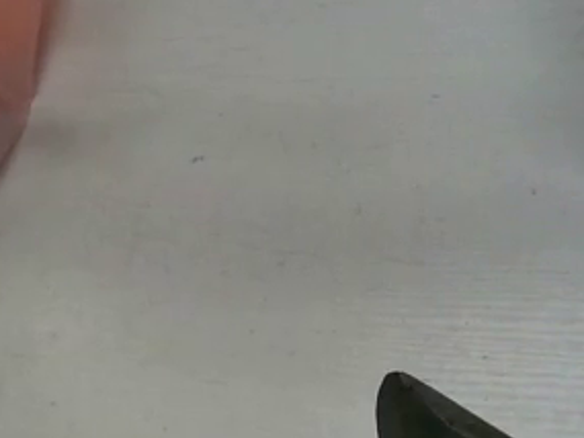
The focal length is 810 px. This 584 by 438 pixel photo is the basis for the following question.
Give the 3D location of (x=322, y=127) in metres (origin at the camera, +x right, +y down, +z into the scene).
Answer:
(0.015, -0.048, 0.432)

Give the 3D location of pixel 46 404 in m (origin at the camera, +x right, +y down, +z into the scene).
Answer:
(-0.140, 0.105, 0.431)

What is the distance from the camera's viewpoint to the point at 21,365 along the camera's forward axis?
44.2cm

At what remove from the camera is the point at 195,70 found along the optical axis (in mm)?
463

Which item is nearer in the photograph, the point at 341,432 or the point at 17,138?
the point at 341,432

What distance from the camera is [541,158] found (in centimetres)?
39.7

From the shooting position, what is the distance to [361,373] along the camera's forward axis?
39.1 centimetres

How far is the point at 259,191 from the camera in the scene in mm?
432

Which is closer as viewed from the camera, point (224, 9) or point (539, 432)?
point (539, 432)

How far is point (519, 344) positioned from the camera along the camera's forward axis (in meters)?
0.376

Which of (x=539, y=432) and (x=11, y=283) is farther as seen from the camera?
(x=11, y=283)

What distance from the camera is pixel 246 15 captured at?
46.3cm

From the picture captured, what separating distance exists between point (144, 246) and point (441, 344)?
17.0 cm

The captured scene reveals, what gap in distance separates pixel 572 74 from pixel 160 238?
224mm

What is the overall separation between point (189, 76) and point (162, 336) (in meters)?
0.151

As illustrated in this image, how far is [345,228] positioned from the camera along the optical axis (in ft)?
1.358

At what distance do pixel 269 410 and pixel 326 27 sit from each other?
8.22 inches

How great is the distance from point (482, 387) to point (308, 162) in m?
0.145

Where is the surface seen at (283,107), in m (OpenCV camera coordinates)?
(-0.005, -0.060, 0.441)

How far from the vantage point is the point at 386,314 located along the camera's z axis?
39.6cm

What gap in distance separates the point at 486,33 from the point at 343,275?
0.462ft
